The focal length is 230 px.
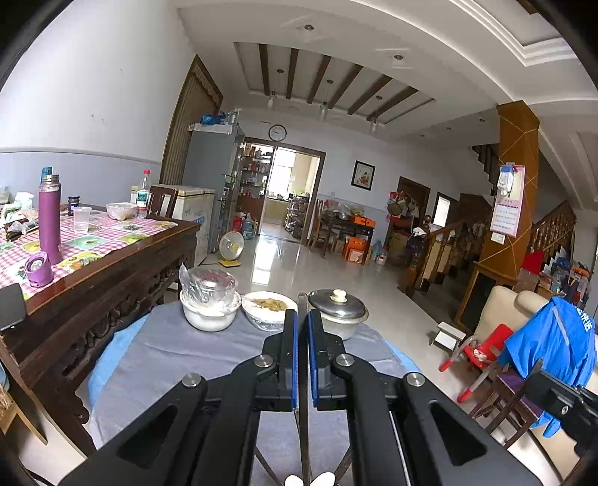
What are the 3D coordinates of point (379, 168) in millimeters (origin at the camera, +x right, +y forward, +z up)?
(1817, 4619, 1949)

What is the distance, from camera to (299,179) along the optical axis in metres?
4.875

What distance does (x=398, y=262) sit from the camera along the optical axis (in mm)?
4602

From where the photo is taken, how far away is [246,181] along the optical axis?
4.508m

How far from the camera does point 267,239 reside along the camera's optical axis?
15.020ft

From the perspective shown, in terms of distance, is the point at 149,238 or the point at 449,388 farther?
the point at 449,388

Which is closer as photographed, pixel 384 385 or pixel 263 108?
pixel 384 385

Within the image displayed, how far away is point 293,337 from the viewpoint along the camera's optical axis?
0.095m

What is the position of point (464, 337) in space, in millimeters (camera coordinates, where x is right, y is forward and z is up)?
(1541, 1616, -749)

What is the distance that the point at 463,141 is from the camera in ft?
10.477

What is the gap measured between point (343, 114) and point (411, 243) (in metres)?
2.652

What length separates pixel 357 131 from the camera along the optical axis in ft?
14.219

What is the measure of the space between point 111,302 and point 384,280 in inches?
146.95

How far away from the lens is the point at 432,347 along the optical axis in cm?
179.0

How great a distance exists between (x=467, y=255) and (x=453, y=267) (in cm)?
35.3

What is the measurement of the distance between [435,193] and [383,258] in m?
2.313

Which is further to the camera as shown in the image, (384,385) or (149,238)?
(149,238)

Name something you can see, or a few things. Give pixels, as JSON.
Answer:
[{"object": "dark wooden table", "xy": [99, 264]}, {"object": "purple flask", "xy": [51, 217]}]
